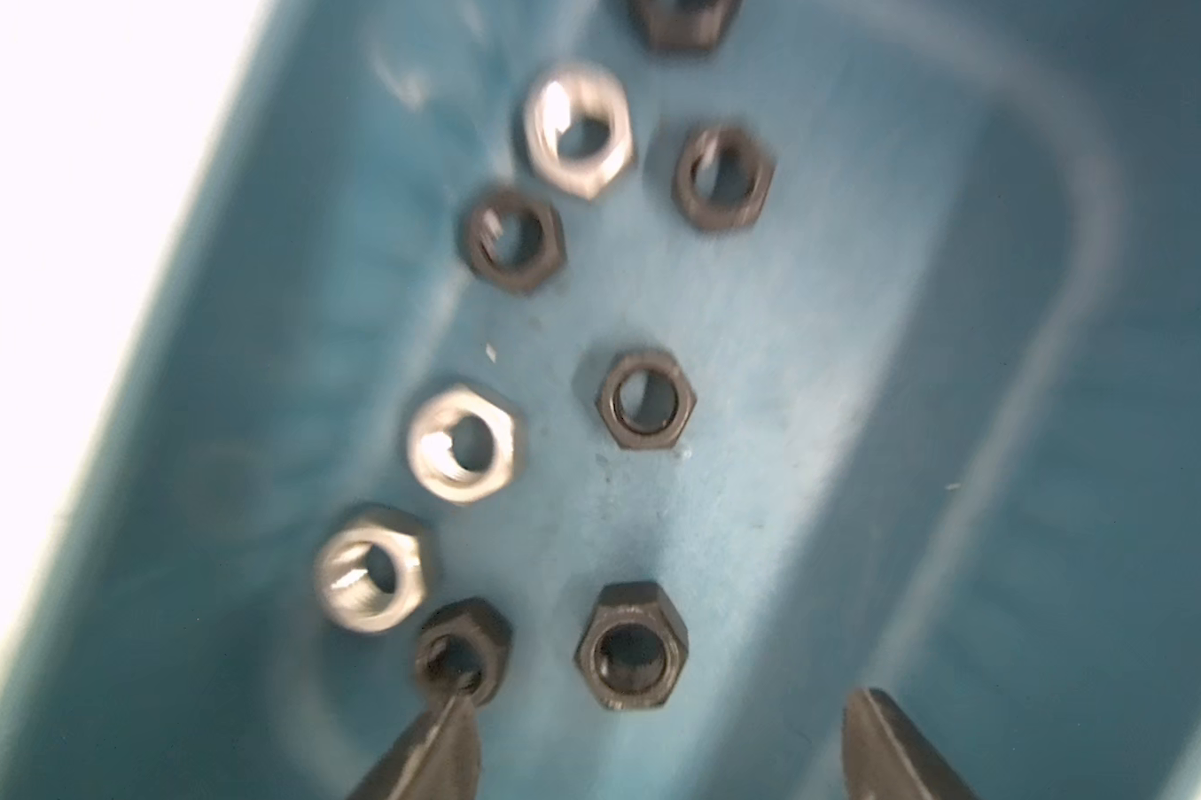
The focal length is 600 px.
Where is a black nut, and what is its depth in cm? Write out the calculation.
Location: (634, 650)
Edges: (587, 627), (684, 666)
Size in pixels = sqrt((684 - 587)^2 + (666 - 627)^2) = 105 px
Physical size: about 2.4 cm
Distance from the camera = focal length * physical size / size in pixels = 600 * 2.4 / 105 = 13.7 cm
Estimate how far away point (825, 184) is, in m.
0.137
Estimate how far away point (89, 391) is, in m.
0.146
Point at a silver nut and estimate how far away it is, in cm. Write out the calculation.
Location: (581, 93)
Edges: (526, 141), (631, 121)
Size in pixels = sqrt((631 - 526)^2 + (141 - 121)^2) = 107 px
Physical size: about 2.4 cm
Distance from the camera = focal length * physical size / size in pixels = 600 * 2.4 / 107 = 13.5 cm
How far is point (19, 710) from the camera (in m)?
0.088
